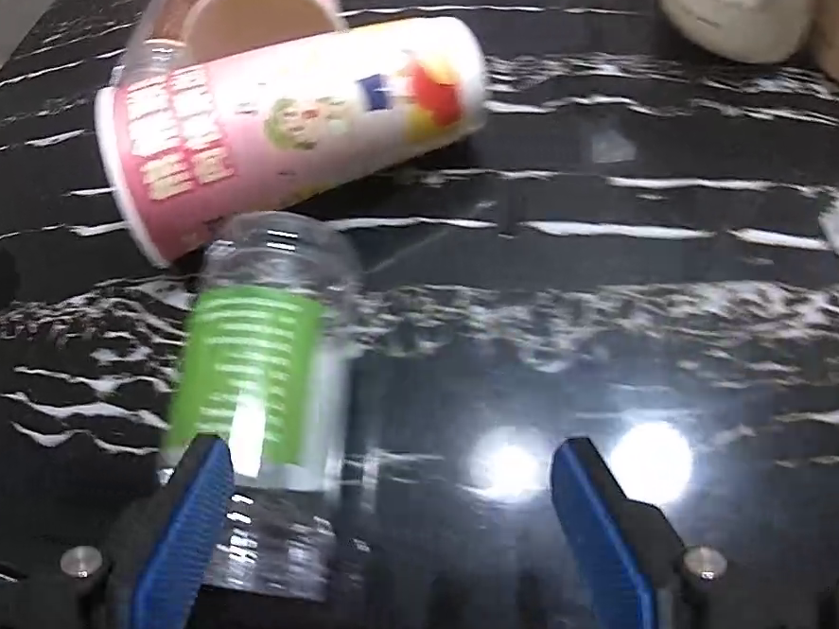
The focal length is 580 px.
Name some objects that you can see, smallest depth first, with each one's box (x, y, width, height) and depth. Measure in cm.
clear plastic bottle: [165, 213, 194, 385]; 17.8 cm
pink paper cup: [95, 18, 392, 249]; 21.6 cm

